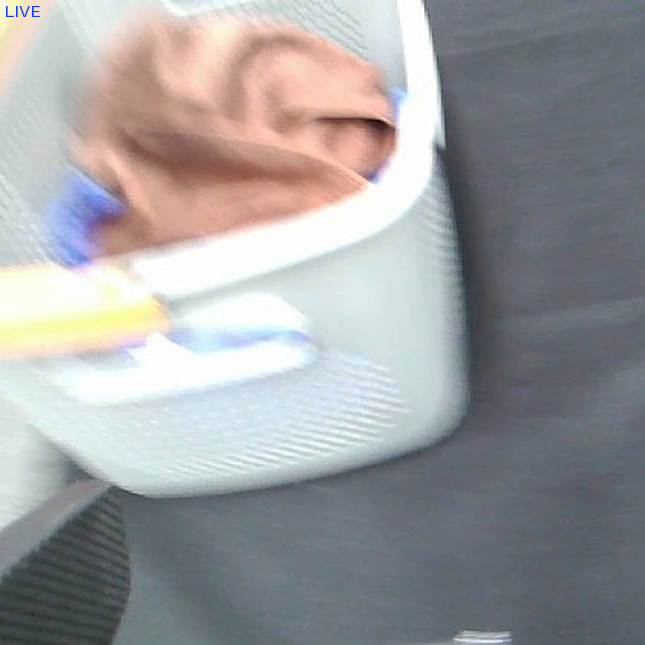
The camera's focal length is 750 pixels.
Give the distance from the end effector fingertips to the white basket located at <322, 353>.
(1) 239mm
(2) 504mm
(1) 239mm

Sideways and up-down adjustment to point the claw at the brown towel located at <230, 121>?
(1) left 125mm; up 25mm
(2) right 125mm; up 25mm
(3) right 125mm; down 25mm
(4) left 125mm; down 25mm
(1) left 125mm; up 25mm

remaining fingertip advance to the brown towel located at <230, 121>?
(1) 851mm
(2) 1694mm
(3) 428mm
(3) 428mm

